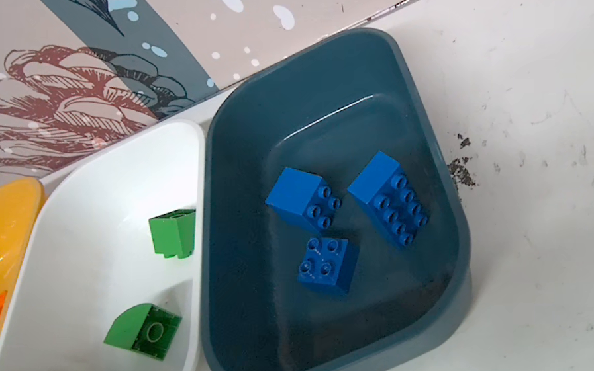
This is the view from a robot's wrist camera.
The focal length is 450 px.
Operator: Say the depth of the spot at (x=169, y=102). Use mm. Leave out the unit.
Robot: 589
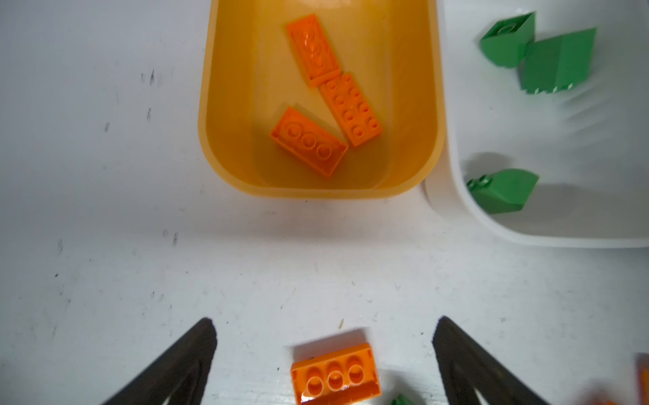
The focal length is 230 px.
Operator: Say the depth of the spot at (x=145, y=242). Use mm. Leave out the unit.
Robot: 199
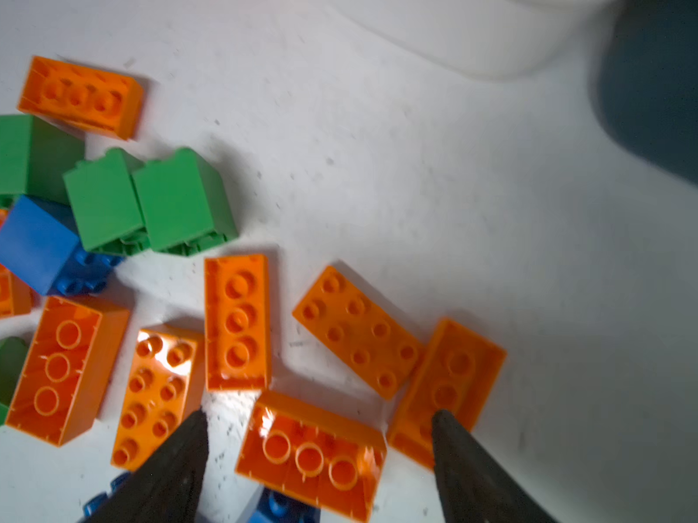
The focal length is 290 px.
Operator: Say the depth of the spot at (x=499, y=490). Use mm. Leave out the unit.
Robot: 67
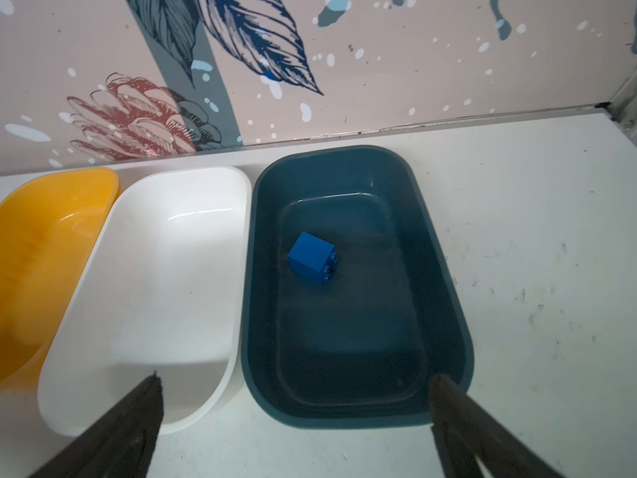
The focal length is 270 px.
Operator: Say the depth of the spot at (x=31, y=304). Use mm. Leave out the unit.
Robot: 297
